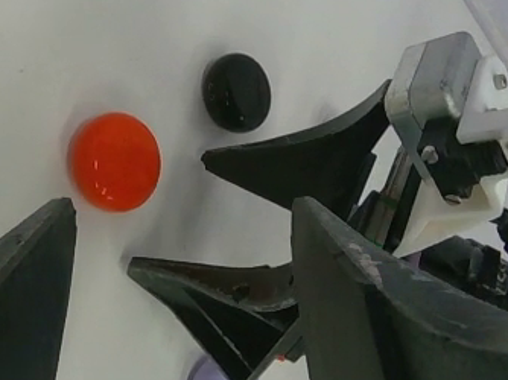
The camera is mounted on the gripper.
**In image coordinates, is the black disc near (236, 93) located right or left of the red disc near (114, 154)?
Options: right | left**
right

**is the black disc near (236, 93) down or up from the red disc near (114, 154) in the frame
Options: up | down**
up

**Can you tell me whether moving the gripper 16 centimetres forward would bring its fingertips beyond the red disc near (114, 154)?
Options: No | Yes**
Yes

